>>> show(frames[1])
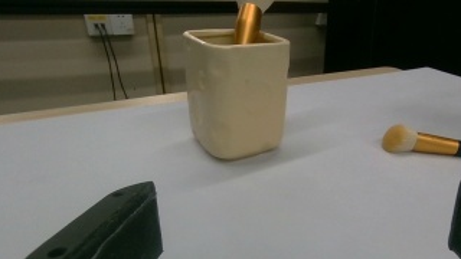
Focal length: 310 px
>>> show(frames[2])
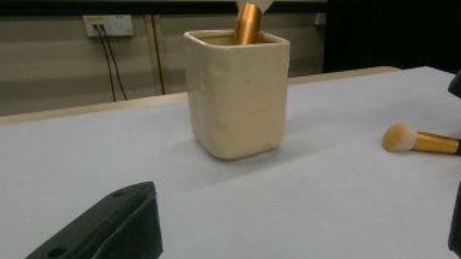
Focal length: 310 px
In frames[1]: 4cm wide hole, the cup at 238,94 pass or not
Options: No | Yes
No
